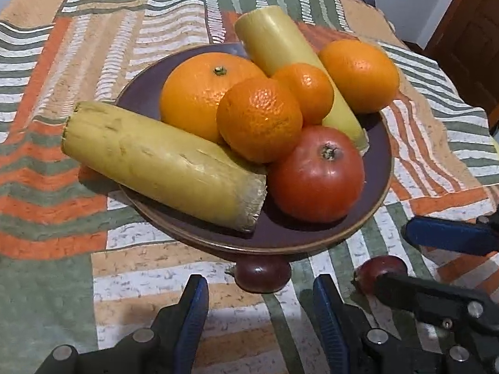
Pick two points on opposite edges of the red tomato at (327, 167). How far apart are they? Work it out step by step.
Physical size ≈ 4.8 cm
Endpoints: (287, 214), (351, 141)
Size in the image = √((351 − 287)² + (214 − 141)²) = 97 px
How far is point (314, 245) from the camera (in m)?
0.136
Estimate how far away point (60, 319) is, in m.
0.104
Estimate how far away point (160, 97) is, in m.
0.141
